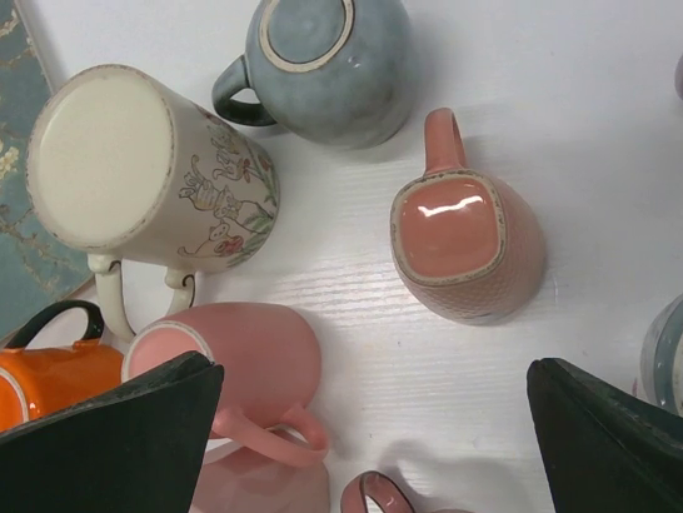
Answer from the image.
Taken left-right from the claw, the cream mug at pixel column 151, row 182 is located 11.4cm left.
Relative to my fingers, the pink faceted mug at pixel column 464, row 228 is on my right.
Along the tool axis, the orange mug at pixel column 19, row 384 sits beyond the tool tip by 8.4cm.
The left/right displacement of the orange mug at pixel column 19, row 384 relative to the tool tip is 21.6cm left.
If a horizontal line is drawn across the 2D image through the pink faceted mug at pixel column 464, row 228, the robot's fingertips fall below it.
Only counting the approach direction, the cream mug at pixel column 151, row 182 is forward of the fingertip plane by 13.7cm.
